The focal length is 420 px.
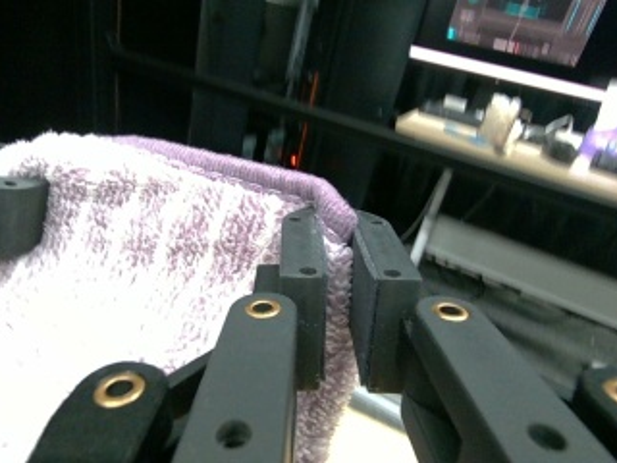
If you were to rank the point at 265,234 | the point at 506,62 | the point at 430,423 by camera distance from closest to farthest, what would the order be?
the point at 430,423 < the point at 265,234 < the point at 506,62

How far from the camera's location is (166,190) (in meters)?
0.117

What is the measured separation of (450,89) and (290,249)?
1.824 metres

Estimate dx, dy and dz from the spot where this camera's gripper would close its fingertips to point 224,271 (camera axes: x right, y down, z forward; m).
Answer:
(-0.030, 0.005, 0.009)

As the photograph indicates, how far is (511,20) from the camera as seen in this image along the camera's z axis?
1.208 metres

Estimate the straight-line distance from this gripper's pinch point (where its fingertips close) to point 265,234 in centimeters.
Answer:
2.6

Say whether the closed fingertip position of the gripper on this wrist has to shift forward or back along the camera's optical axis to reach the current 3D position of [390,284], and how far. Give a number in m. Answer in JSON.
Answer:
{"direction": "back", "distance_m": 0.033}

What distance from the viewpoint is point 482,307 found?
1760 mm

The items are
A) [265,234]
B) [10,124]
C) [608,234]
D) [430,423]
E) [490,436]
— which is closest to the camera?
[490,436]

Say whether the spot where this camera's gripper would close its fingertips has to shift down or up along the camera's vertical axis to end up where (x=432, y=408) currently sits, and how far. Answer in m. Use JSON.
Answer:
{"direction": "down", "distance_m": 0.024}

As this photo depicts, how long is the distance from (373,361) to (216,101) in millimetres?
1410

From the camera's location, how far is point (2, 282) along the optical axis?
113 mm

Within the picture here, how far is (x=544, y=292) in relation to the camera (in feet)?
4.779

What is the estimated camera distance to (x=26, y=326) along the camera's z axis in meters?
0.107

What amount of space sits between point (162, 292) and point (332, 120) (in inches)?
35.18

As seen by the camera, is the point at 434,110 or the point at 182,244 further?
the point at 434,110

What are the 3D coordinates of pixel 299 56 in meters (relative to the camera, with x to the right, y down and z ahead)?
(-0.039, -0.768, 1.840)

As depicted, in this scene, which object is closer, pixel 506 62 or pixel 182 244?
pixel 182 244

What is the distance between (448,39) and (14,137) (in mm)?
1305

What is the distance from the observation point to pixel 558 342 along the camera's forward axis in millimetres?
1650

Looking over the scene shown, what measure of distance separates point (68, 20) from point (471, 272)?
1.853 meters

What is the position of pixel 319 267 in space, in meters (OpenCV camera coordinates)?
(0.002, 0.007, 0.083)

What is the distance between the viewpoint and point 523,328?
168.2 cm

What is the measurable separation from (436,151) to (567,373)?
1117 mm

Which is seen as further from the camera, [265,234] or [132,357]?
[265,234]

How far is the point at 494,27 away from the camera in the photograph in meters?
1.227

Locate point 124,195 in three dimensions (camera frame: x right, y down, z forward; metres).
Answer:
(-0.055, -0.011, 0.124)
